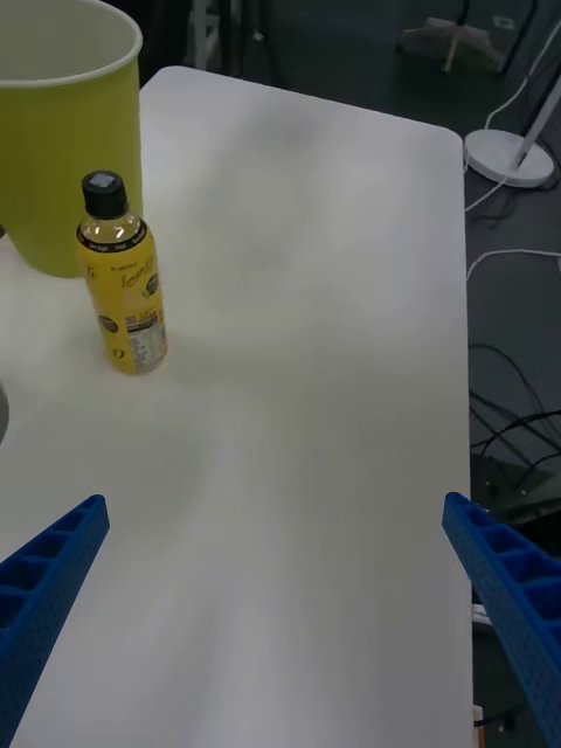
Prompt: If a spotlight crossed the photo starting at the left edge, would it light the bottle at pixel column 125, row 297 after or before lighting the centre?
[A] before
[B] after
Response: [A] before

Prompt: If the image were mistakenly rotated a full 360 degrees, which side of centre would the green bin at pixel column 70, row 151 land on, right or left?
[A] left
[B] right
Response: [A] left

